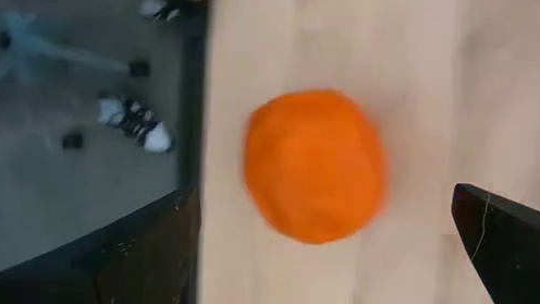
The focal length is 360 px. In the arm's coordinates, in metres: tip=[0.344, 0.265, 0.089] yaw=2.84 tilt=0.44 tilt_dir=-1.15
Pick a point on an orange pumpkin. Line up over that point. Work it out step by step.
Orange pumpkin: pixel (315, 166)
Where the gripper would land: (352, 179)
Error right in the image ≈ -0.015 m
Error up in the image ≈ 0.005 m
Image right, in the arm's axes = (cos(yaw), sin(yaw)) = (cos(2.84), sin(2.84)) = (-0.955, 0.297)
Image up, in the arm's axes = (-sin(yaw), cos(yaw)) = (-0.297, -0.955)
Move = error right × image right + error up × image up = -0.015 × (-0.955, 0.297) + 0.005 × (-0.297, -0.955) = (0.013, -0.009) m
New position = tip + move = (0.344, 0.265) + (0.013, -0.009) = (0.357, 0.256) m
Distance to move = √(0.013² + (-0.009)²) = 0.016 m
Lined up to begin with (within 0.02 m)? 0.016 < 0.02, so yes
